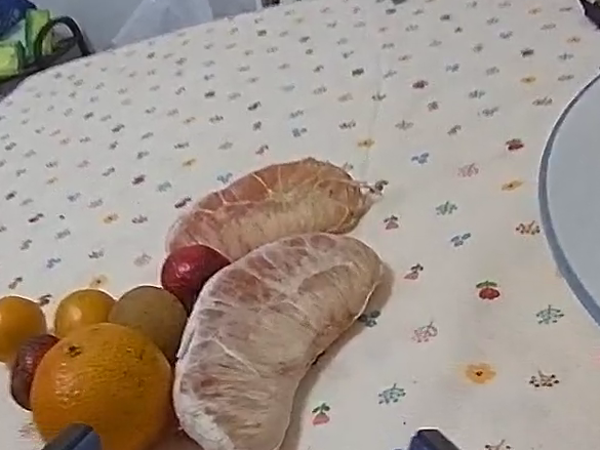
- I'm about to grab the peeled pomelo segment at (278,304). How wide is it? Use centimetres.
- 3.9 cm
